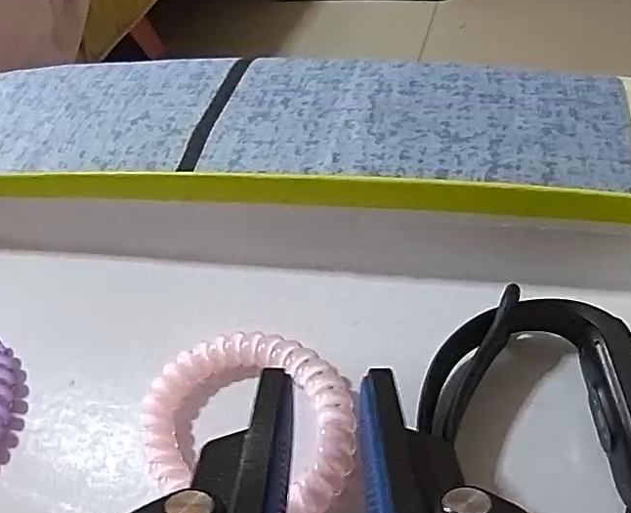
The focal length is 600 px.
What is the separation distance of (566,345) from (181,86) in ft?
0.58

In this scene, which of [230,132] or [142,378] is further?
[230,132]

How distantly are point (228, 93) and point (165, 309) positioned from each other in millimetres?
97

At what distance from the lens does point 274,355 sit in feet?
0.48

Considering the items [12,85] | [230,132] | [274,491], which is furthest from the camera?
[12,85]

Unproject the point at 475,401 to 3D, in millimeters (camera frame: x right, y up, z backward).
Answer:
(38, -34, -136)

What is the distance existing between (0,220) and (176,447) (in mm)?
107

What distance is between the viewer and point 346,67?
222 mm

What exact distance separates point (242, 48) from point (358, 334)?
111.8 centimetres

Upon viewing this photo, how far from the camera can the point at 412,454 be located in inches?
3.66

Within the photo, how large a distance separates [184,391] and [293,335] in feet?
0.10

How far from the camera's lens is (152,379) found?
0.16 metres

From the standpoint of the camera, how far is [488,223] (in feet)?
0.46

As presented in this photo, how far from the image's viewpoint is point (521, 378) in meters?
0.14

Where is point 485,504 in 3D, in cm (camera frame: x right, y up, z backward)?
(2.4, -3.5, -7.7)

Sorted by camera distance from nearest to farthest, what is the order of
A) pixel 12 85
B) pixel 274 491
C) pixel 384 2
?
pixel 274 491, pixel 12 85, pixel 384 2

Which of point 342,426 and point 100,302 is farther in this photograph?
point 100,302

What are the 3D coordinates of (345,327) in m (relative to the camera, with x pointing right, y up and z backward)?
(0.008, -0.018, -0.155)

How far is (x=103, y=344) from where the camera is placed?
0.17 m

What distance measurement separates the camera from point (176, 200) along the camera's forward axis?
16.1cm

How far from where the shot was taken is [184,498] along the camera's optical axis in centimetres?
7.9

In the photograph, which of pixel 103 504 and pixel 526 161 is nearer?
pixel 103 504

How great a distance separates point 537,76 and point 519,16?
1.04 meters
